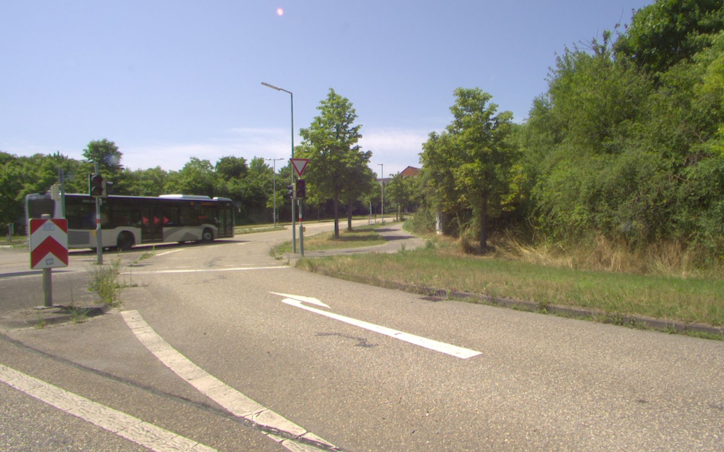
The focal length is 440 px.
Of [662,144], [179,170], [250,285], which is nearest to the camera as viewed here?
[250,285]

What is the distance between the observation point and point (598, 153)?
1603 centimetres

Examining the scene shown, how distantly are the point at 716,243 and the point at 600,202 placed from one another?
3651 millimetres

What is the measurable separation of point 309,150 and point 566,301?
2225 cm

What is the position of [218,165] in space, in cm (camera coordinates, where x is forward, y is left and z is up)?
(7905, 2528, 1036)

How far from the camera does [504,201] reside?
52.4 feet

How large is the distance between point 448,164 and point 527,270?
7244mm

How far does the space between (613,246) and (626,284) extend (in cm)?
480

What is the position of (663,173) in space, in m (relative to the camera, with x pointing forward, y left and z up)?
(11.89, -8.47, 1.41)

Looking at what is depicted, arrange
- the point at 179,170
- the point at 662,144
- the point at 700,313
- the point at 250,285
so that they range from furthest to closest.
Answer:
the point at 179,170, the point at 662,144, the point at 250,285, the point at 700,313

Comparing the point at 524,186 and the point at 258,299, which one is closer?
the point at 258,299

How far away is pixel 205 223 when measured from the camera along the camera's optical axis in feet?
96.8

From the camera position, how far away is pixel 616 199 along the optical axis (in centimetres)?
1270

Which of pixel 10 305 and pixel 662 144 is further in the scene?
pixel 662 144

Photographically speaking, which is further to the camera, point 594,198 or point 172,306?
point 594,198

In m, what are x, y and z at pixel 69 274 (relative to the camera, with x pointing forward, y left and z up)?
(12.35, 7.92, -1.26)

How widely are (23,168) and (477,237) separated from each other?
5158 cm

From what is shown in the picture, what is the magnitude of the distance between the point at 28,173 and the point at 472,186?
52.0 meters

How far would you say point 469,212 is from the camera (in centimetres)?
2251

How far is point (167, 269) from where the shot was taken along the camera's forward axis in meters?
14.2

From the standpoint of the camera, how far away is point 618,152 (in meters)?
15.2

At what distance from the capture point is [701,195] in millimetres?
13474

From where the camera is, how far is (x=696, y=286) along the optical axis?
8719 millimetres
